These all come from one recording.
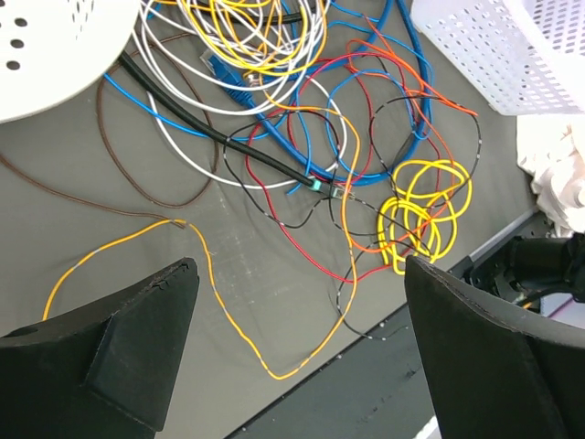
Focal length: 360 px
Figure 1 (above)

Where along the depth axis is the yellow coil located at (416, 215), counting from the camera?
36 cm
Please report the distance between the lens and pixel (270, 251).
27 cm
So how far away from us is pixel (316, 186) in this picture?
28 cm
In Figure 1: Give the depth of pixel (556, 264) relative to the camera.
38 cm
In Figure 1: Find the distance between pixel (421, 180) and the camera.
37 cm
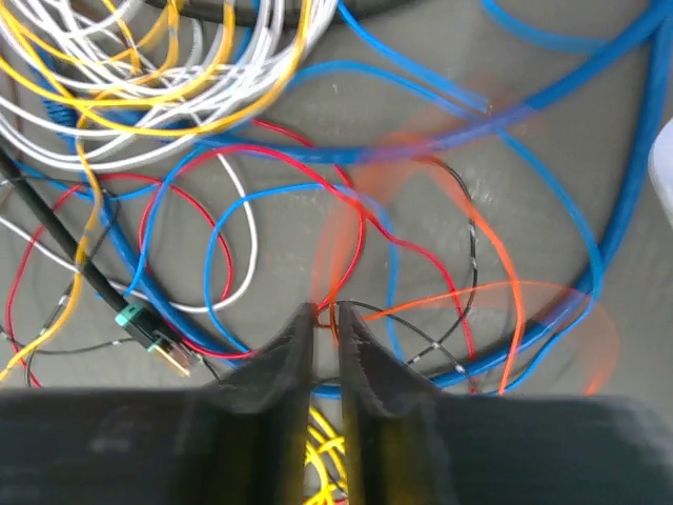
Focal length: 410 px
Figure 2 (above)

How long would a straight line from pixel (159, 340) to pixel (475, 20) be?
18 cm
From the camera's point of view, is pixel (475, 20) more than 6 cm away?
yes
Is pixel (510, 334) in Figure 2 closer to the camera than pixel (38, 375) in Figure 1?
no
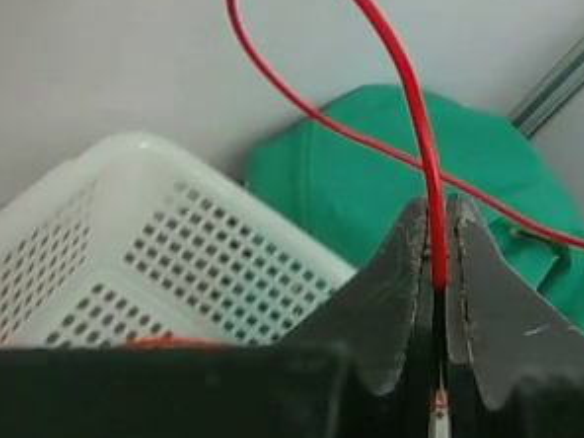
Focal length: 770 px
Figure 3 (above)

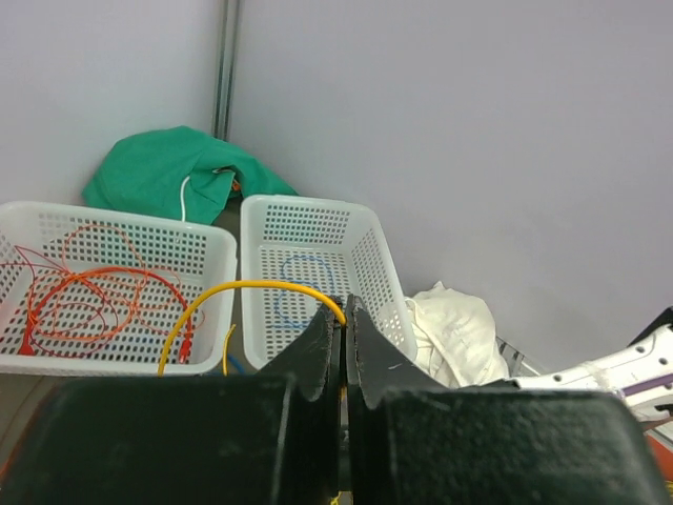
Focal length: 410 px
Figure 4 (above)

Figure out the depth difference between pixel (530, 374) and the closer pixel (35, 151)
17 cm
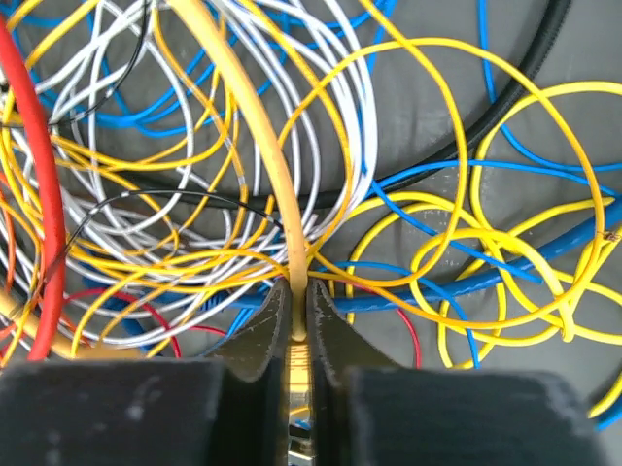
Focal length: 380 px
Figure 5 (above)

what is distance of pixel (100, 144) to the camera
14 cm
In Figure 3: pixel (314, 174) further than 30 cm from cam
yes
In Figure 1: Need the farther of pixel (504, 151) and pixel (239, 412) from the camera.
pixel (504, 151)
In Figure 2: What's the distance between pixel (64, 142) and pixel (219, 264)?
8 cm
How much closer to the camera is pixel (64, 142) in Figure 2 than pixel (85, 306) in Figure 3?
38 cm
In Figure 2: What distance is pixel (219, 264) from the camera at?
18 cm
